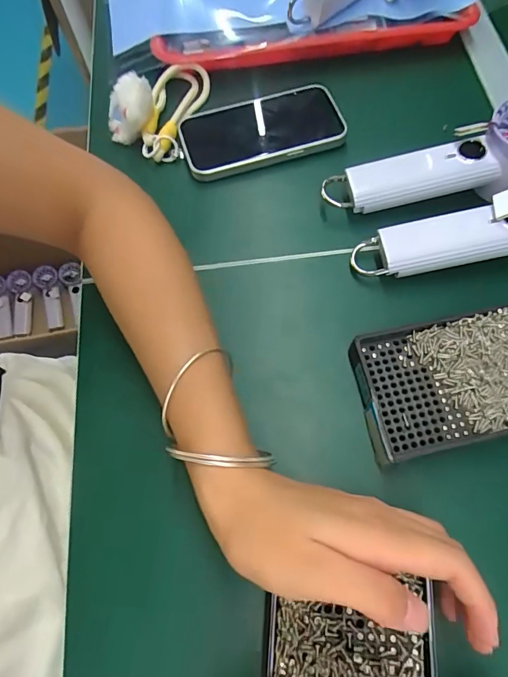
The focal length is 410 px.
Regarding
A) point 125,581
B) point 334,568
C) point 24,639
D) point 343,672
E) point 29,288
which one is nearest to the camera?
point 334,568

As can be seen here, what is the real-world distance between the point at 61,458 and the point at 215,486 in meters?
0.215

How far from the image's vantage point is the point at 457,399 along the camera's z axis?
10.64 inches

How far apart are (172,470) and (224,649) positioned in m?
0.123

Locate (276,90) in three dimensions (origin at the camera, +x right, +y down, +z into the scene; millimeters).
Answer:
(23, -228, 394)

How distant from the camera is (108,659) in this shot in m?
0.255

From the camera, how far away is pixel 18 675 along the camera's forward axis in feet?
1.051

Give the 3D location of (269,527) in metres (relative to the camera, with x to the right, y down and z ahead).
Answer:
(0.008, 0.090, 0.189)

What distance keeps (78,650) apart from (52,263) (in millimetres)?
965

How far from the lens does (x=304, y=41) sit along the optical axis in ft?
1.288

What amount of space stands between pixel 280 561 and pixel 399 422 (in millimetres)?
134

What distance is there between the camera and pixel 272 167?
37.8cm

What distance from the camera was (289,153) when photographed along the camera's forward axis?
1.217ft

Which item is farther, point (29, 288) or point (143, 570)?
point (29, 288)

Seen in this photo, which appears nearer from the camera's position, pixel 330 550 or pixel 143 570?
pixel 330 550

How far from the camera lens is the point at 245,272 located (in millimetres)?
339

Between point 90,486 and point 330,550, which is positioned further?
point 90,486

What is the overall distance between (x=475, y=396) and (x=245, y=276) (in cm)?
19.3

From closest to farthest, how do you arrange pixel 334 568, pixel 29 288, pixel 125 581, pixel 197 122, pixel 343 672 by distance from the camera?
pixel 334 568 → pixel 343 672 → pixel 125 581 → pixel 197 122 → pixel 29 288

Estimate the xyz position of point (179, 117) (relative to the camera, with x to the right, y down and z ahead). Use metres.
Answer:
(-0.066, -0.198, 0.388)

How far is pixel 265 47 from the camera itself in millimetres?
391

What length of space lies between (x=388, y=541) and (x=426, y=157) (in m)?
0.296

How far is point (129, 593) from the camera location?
276mm
